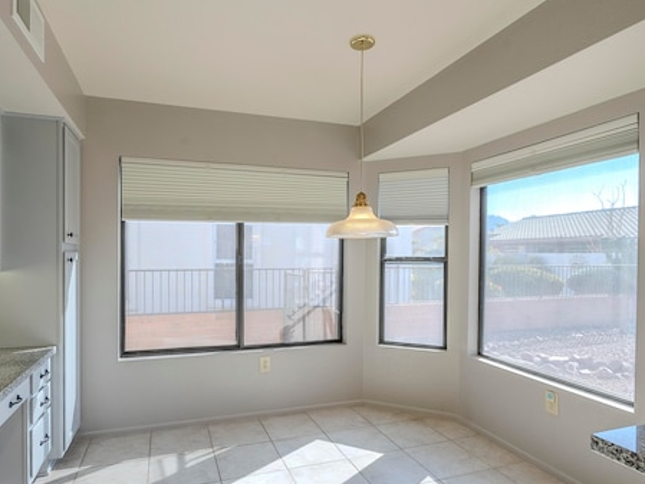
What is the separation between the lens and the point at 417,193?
12.4ft

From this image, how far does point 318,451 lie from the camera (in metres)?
3.00

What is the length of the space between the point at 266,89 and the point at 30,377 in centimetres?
233

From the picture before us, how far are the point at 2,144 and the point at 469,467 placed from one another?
359cm

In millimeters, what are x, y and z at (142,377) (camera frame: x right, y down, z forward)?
(-1419, 1066, 3270)

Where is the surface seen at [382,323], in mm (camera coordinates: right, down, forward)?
(552, 759, 3932)

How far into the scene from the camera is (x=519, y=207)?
318cm

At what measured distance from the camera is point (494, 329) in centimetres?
338

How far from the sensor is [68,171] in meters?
2.73

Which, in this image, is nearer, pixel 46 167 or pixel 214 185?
pixel 46 167

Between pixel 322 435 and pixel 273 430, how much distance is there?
40 centimetres

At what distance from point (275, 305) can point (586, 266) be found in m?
2.37

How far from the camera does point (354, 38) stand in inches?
92.7

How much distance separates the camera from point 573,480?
2614mm

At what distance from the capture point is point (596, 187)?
2645 mm

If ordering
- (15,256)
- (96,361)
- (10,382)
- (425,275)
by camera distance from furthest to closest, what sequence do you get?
(425,275), (96,361), (15,256), (10,382)

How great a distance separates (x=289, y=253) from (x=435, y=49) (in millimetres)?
2045

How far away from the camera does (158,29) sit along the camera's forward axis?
2.25 m

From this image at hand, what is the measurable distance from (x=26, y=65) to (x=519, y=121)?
2.79 metres

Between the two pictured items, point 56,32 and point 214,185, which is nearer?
point 56,32

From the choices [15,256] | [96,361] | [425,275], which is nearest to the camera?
[15,256]

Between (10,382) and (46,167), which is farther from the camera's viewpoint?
(46,167)

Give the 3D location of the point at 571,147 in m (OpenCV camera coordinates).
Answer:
(1.54, -0.59, 2.72)
